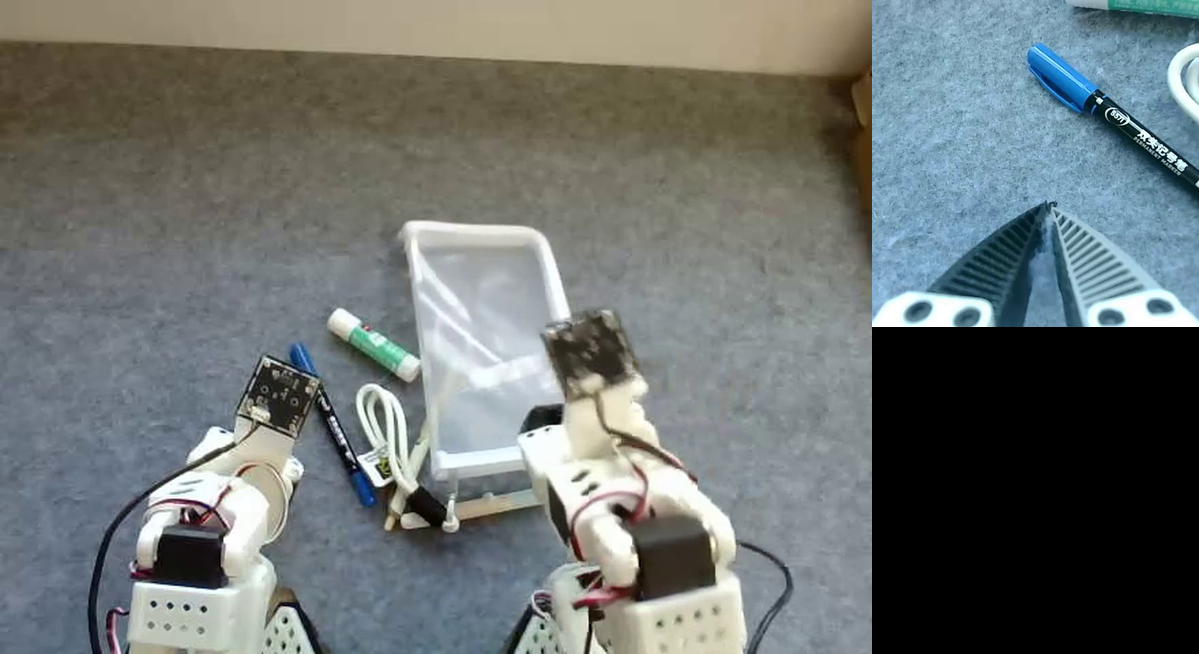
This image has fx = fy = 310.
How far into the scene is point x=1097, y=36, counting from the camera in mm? 153
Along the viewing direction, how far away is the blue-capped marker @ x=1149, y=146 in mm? 132
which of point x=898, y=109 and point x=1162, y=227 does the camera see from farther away point x=898, y=109
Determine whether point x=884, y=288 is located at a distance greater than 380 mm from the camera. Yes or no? No.
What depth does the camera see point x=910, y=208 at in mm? 166
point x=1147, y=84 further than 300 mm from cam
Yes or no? No.
